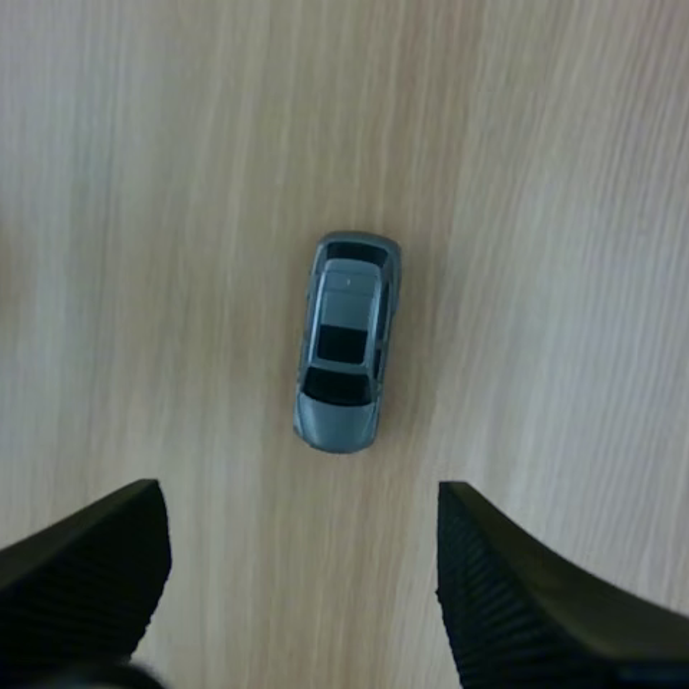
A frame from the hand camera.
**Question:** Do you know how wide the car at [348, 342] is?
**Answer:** 2.5 cm

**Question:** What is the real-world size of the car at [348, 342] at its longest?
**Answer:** 6.7 cm

